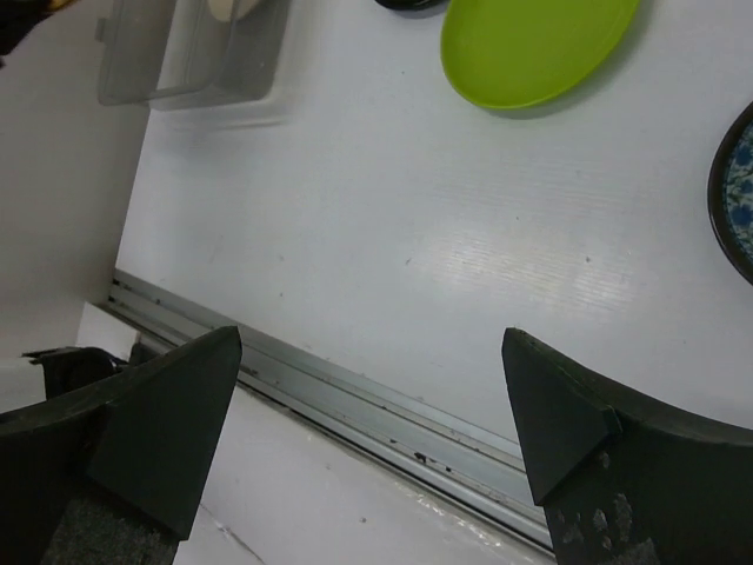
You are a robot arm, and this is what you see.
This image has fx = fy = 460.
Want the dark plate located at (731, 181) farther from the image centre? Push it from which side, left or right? left
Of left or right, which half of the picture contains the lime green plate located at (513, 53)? right
